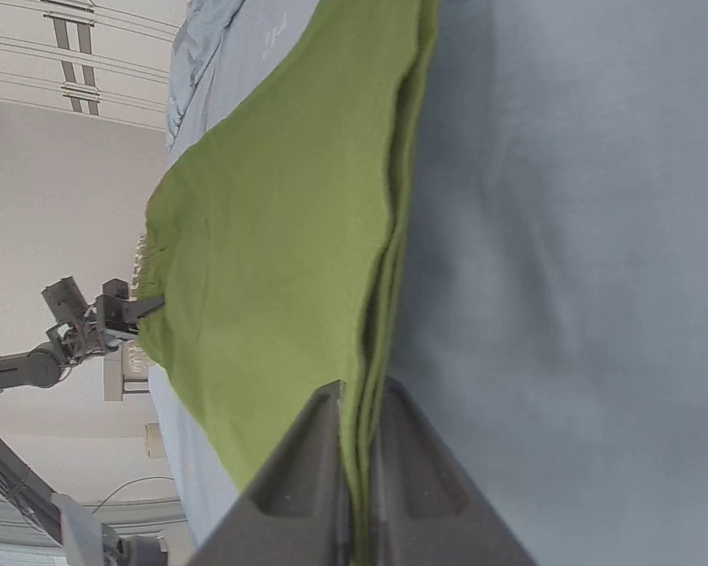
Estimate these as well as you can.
Point (517, 371) and point (340, 34) differ in depth, and the closer of them is point (517, 371).
When point (428, 242) and point (193, 116) are compared by camera distance, the farther is point (193, 116).
Along the camera's viewing axis, point (443, 203) is 11 cm out.
The distance between the lens and point (184, 45) is 66 cm.
In this image, the depth of point (409, 338) is roughly 13 cm.
The Euclidean distance from point (340, 34) to point (517, 371) measures 15 cm.
